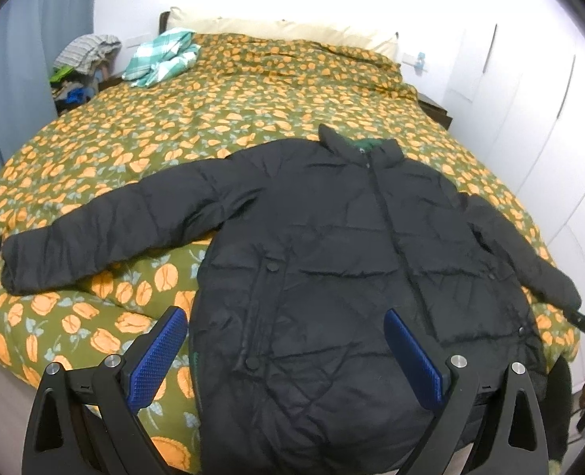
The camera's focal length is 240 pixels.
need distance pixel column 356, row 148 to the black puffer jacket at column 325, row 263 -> approximately 30.5 cm
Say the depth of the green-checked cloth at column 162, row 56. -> approximately 88.9 cm
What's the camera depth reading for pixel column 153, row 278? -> approximately 24.8 cm
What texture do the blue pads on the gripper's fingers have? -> Fine parallel ridges
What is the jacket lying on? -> The jacket is lying on a bed with a patterned cover.
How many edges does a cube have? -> Twelve
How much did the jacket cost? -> The photo can't show that.
